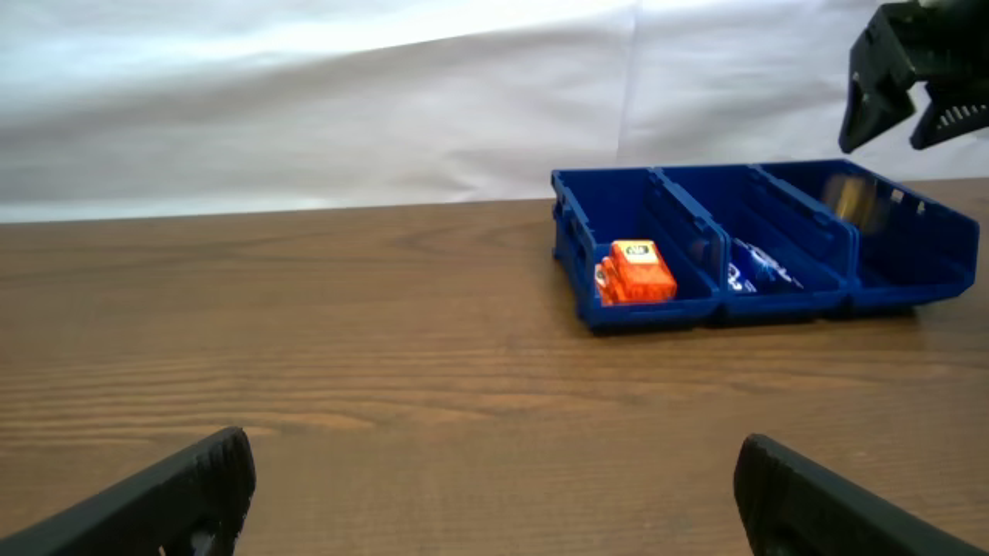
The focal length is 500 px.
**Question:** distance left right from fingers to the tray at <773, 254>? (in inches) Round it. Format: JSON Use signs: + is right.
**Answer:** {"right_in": 9}

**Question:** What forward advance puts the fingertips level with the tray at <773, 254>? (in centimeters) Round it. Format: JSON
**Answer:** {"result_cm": 35}

